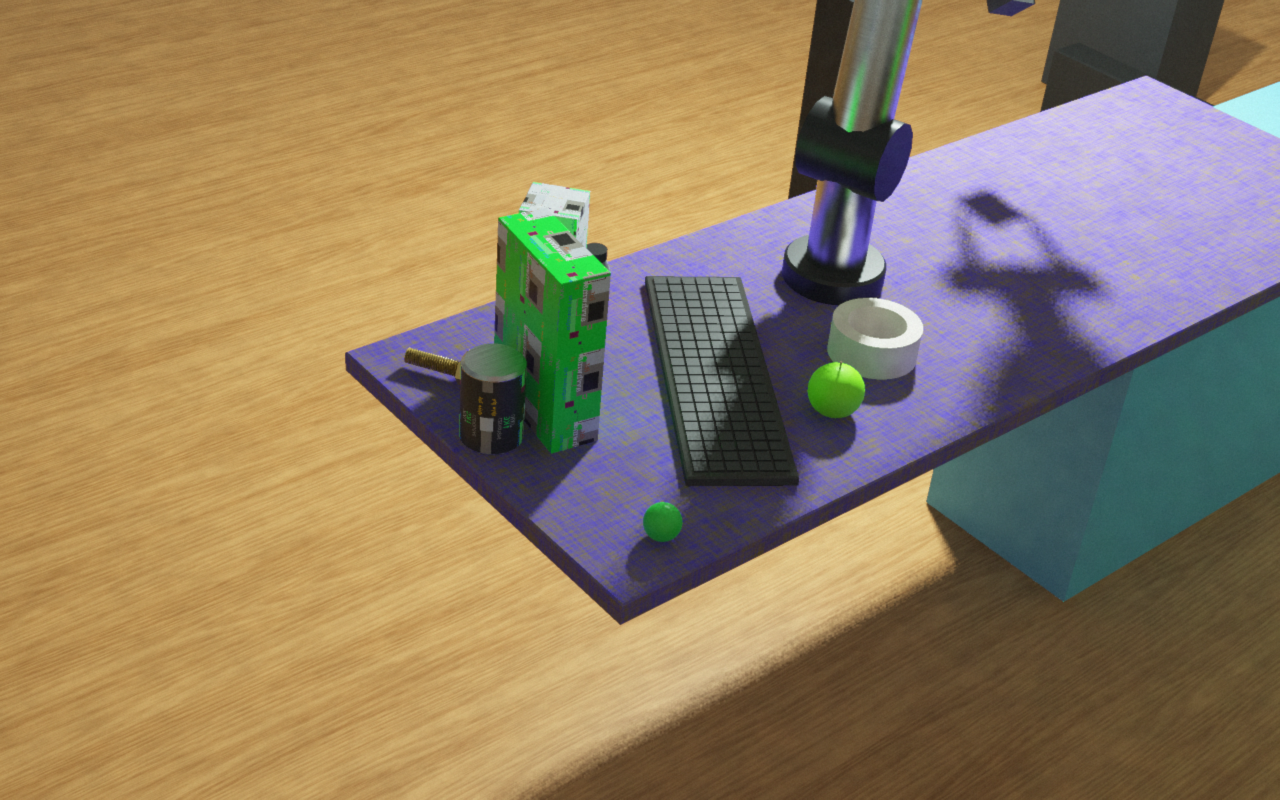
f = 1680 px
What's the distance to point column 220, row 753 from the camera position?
2.47m
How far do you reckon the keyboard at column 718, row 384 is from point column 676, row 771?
0.75m
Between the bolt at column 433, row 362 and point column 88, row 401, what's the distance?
1.37m
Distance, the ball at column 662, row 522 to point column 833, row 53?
1.63m
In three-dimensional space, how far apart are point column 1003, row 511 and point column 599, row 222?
1.31m
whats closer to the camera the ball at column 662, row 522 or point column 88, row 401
the ball at column 662, row 522
